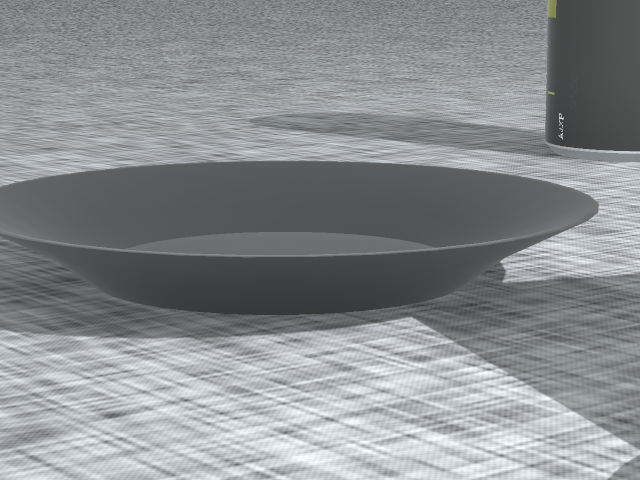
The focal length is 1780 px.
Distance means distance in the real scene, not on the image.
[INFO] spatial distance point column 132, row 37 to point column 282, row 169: 43 in.
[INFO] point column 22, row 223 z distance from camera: 20 in.
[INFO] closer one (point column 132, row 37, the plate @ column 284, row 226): The plate @ column 284, row 226.
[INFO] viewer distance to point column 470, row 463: 13 in.
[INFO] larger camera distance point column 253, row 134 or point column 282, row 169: Point column 253, row 134.
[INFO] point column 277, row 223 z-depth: 22 in.
